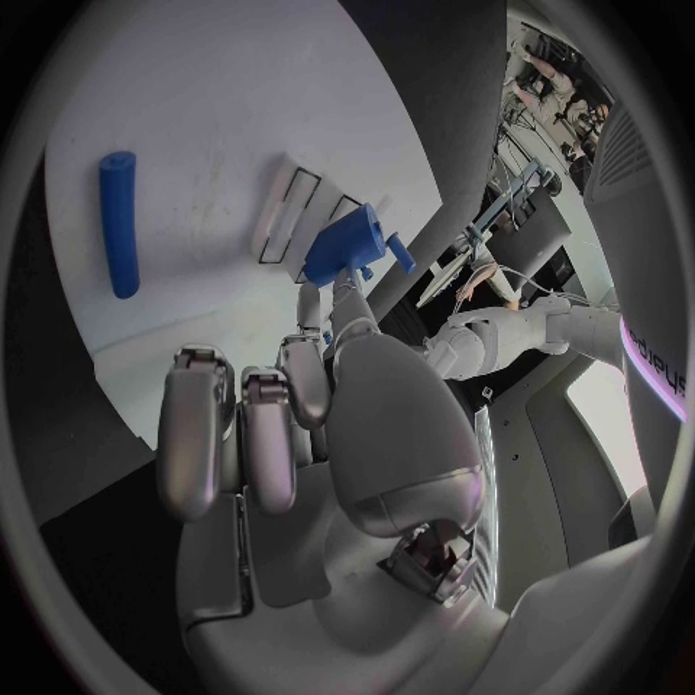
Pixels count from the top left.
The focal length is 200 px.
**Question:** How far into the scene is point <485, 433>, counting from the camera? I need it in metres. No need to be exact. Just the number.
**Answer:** 2.11

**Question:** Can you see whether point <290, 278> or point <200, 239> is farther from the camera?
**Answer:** point <290, 278>

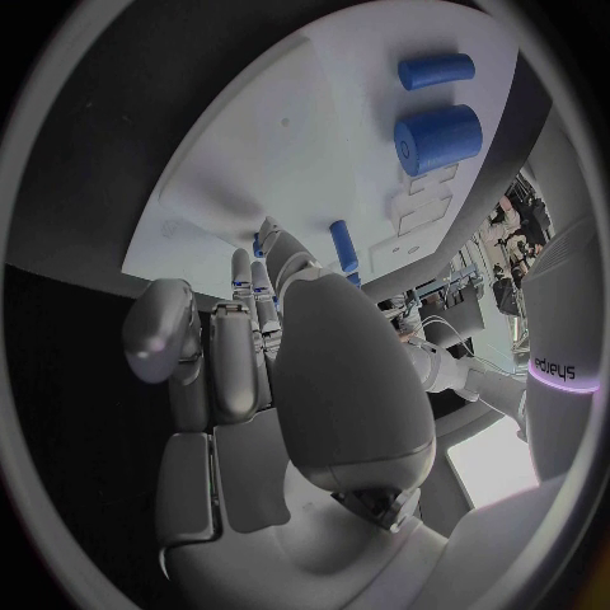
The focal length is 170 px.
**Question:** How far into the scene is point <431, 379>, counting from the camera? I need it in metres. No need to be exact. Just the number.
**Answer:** 0.35

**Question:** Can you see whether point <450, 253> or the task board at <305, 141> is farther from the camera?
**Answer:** point <450, 253>

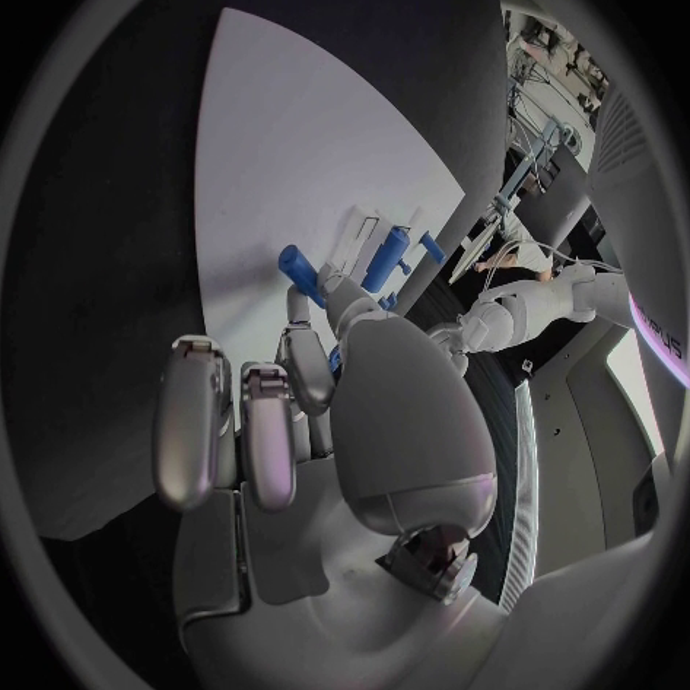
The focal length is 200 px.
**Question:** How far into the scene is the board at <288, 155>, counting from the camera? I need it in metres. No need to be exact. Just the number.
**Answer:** 0.08

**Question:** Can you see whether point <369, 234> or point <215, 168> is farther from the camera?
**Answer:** point <369, 234>

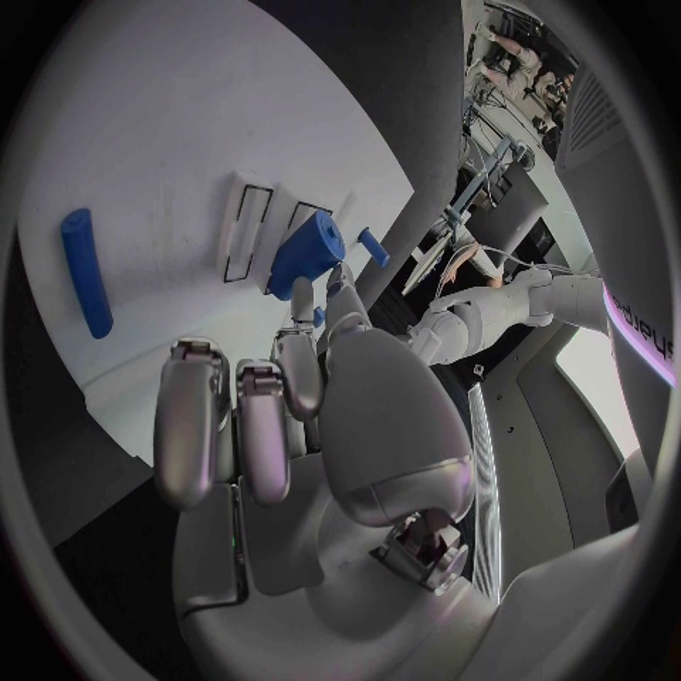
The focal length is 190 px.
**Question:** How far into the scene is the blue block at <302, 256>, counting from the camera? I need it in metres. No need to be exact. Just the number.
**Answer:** 0.12

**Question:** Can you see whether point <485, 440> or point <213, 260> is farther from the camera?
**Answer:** point <485, 440>

